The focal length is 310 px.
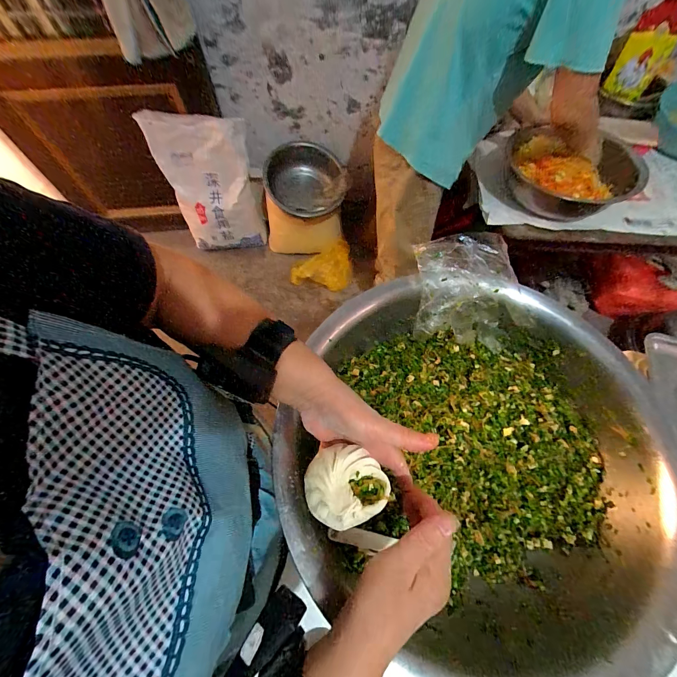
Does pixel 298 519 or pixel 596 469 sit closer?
pixel 298 519

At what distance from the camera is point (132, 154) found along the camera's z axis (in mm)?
1260

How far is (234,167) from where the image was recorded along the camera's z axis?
4.009 ft

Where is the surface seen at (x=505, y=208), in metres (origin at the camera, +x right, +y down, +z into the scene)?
(0.453, -0.352, 0.839)

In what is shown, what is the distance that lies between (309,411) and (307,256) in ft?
4.287

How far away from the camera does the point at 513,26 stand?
57.6 centimetres

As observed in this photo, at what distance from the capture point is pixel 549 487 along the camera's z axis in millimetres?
421

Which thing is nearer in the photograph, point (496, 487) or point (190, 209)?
point (496, 487)

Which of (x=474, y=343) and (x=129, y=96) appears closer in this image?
(x=474, y=343)

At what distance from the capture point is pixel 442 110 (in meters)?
0.735

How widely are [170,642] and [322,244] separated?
1403 mm

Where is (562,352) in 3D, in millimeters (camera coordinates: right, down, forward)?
(324, 20, 447)

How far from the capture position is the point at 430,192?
80.9cm

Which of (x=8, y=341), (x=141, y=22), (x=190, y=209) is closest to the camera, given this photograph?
(x=8, y=341)

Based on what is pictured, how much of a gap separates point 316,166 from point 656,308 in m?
1.470

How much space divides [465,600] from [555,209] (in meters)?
0.863

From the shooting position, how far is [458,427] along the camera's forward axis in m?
0.394

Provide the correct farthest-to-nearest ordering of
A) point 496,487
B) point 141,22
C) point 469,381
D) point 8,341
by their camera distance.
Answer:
point 141,22 → point 469,381 → point 496,487 → point 8,341

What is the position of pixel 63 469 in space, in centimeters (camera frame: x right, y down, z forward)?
(-14.1, 6.7, 15.8)

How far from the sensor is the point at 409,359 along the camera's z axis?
0.474 meters

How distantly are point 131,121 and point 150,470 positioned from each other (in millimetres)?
1518

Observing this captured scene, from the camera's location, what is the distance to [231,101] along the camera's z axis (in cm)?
120.5

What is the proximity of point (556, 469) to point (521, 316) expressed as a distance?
0.215 metres
